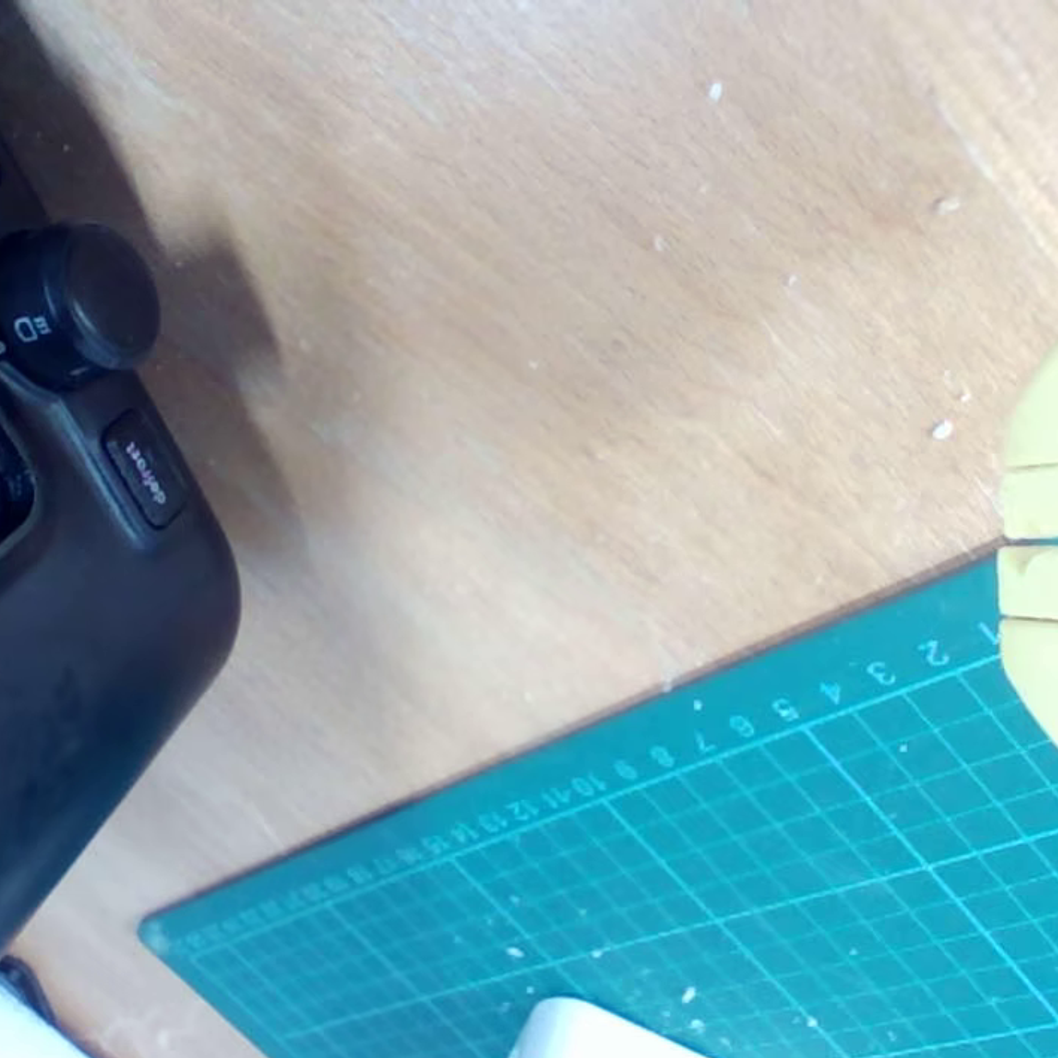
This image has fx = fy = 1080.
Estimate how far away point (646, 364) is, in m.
0.288
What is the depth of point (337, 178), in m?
0.294
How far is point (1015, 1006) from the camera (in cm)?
35.1
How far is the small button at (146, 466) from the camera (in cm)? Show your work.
Physical size: about 3.1 cm
Endpoints: (118, 420), (176, 515)
Size in the image = sqrt((176 - 118)^2 + (515 - 420)^2) = 111 px
Distance from the camera = focal length * physical size / size in the image = 1080 * 3.1 / 111 = 30.2 cm
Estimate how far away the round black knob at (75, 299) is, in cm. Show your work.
Physical size: about 3.7 cm
Endpoints: (60, 224), (91, 379)
Size in the image = sqrt((91 - 60)^2 + (379 - 224)^2) = 158 px
Distance from the camera = focal length * physical size / size in the image = 1080 * 3.7 / 158 = 25.3 cm
